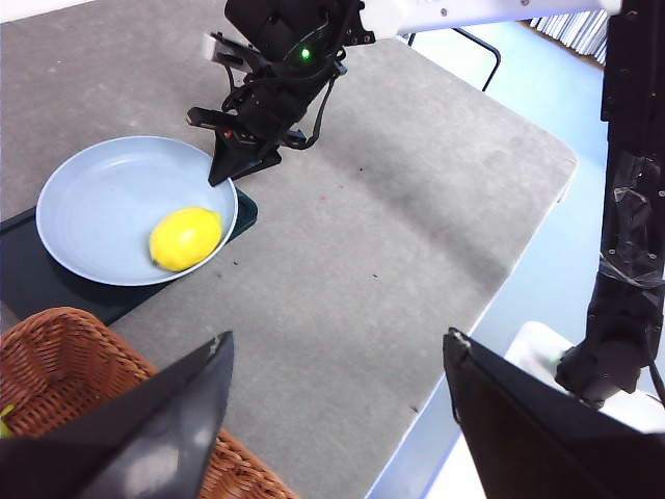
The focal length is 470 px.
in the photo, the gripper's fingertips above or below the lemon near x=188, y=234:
below
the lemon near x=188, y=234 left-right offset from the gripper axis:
left 0.155 m
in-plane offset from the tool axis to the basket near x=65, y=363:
left 0.237 m / down 0.164 m
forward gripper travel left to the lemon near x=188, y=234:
0.341 m
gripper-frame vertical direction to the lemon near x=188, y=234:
down
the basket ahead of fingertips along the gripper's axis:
0.235 m
